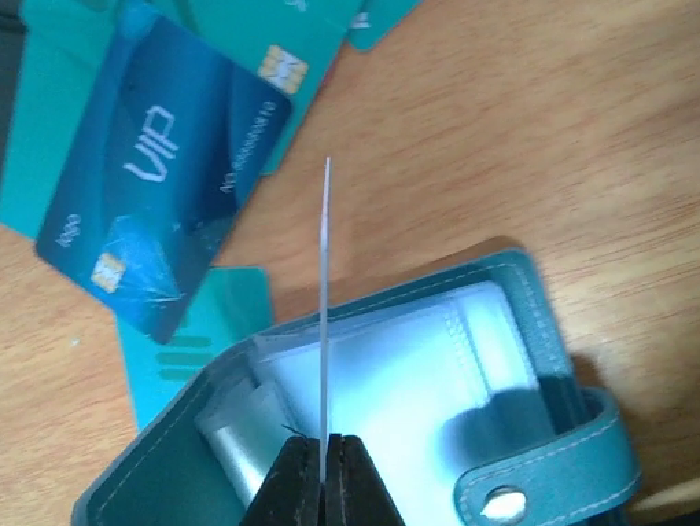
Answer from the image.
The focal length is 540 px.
Question: Which object has the greater depth, the snap strap located at (544, 479) or the surface at (317, 445)? Reply in plain English.
Answer: It's the snap strap located at (544, 479).

Question: Let me check the distance from the snap strap located at (544, 479) to the blue VIP card located at (168, 184). Reply in plain English.
Answer: Roughly 122 millimetres in a straight line.

Question: Which of the surface at (529, 32) or the blue VIP card located at (168, 184) is the shorter distance from the camera? Reply in plain English.
Answer: The surface at (529, 32), I think.

Question: For this image, is the camera closer to the surface at (336, 21) or not, when compared with the surface at (43, 304)?
Answer: Yep.

Question: Estimate the distance from the camera to the surface at (553, 78). Reply in plain English.
Answer: Estimated at 124 millimetres.

Question: The surface at (578, 172) is how far from the camera? Reply in plain English.
Answer: Roughly 127 millimetres.

Question: Need depth of the surface at (501, 228) from the camera. Reply in plain English.
Answer: It's 134 millimetres away.

